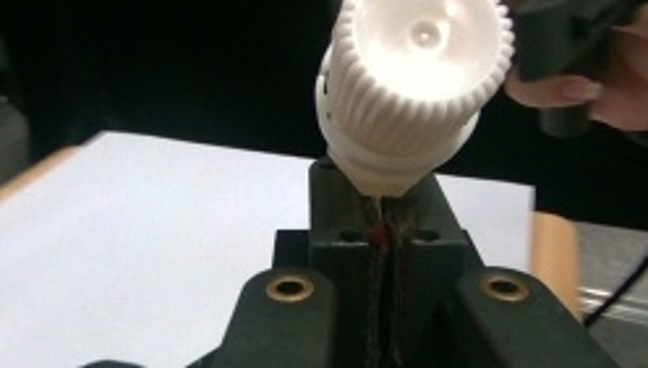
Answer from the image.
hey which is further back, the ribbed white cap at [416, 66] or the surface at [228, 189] surface at [228, 189]
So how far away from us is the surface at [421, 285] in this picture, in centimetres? 8.2
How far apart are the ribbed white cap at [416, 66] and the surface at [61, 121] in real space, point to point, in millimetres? 1648
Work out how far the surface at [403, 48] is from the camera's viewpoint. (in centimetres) 7.5
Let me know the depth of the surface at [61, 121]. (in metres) 1.540
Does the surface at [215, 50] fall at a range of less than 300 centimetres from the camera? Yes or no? Yes.
